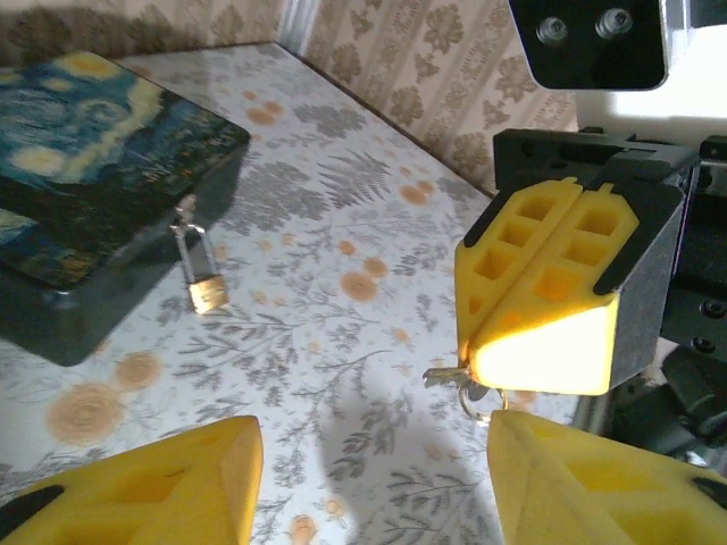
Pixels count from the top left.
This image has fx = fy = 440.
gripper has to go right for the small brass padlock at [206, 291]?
No.
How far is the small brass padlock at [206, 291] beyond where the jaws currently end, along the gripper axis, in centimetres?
25.2 centimetres.
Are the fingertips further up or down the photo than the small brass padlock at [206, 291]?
Down.
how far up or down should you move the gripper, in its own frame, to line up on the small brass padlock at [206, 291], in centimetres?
Down by 10.1 centimetres.
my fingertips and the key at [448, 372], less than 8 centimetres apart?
Yes.
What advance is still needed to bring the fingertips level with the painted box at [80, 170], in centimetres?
24.1 centimetres.
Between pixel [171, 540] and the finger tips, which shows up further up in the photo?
The finger tips.
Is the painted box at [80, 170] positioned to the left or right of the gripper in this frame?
Left.
